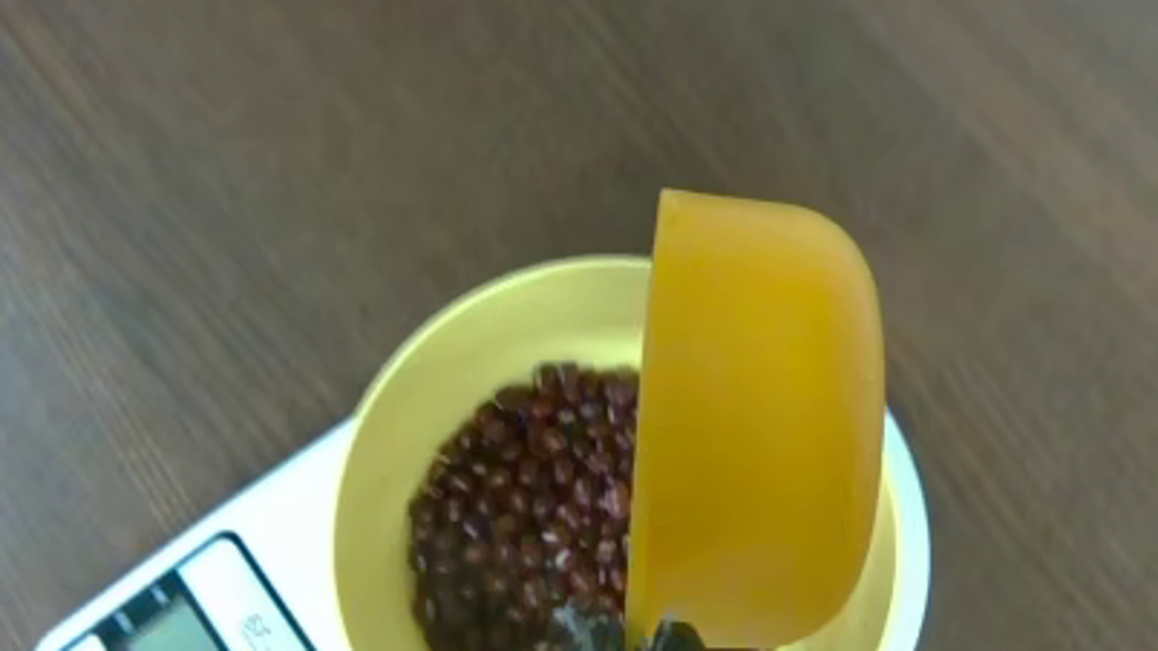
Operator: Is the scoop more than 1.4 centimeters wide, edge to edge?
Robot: Yes
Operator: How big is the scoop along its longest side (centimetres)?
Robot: 5.7 centimeters
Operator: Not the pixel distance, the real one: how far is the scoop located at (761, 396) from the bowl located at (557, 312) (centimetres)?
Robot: 11.9 centimeters
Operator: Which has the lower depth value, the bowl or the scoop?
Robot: The scoop
